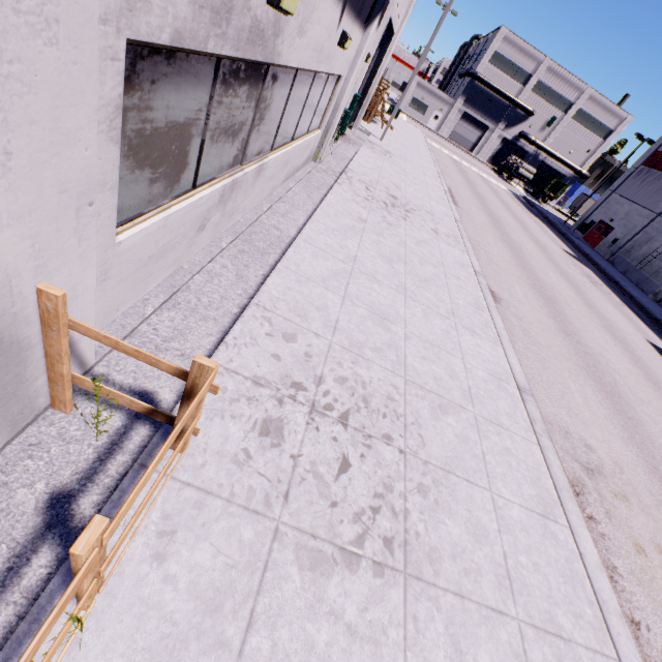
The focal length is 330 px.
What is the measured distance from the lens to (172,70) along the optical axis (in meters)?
2.74

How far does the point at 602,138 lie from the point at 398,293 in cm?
6995

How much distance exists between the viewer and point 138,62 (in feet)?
7.75

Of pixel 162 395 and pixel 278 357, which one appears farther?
pixel 278 357

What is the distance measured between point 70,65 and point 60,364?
1.86m

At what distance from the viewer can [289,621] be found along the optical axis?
238cm

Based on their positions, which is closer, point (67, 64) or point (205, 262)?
point (67, 64)

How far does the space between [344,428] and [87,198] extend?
122 inches

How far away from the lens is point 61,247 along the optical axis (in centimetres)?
203

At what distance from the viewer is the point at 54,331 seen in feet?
7.16

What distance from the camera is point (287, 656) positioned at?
2.24m

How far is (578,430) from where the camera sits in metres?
6.74

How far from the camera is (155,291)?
4.08 meters

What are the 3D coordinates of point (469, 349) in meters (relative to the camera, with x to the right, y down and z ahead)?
(2.72, 0.36, 6.51)

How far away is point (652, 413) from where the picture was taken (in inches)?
366

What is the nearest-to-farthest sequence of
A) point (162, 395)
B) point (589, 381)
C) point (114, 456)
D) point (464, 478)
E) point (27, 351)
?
point (27, 351) → point (114, 456) → point (162, 395) → point (464, 478) → point (589, 381)

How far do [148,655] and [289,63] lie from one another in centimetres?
648

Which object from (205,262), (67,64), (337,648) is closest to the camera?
(67,64)

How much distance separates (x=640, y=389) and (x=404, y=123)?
38179 mm

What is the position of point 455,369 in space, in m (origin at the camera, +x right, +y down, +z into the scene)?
(2.17, 0.67, 5.75)

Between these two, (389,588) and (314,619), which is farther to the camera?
(389,588)

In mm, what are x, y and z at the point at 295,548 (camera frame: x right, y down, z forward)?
(-293, 1786, 2715)

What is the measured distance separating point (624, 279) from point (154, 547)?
116ft
